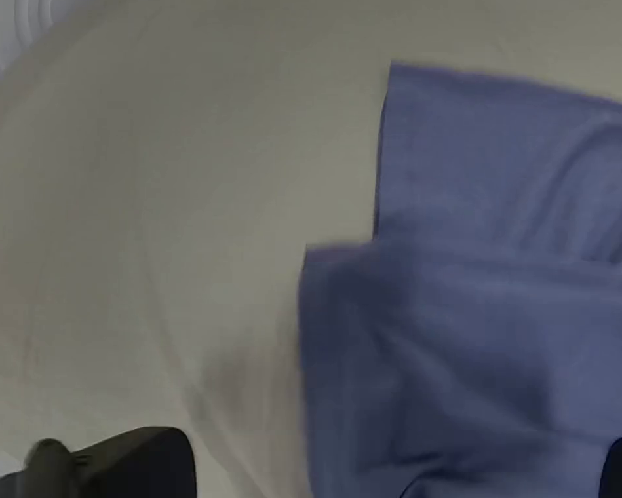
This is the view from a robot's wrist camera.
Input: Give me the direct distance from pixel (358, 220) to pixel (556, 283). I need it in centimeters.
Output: 11.9 centimeters
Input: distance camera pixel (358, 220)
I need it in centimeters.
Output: 21.5 centimeters
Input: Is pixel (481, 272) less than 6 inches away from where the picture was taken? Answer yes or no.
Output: no
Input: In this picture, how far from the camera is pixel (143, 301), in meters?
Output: 0.208 meters
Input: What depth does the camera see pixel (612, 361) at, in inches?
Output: 5.6 inches
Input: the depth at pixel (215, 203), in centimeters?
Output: 23.8 centimeters
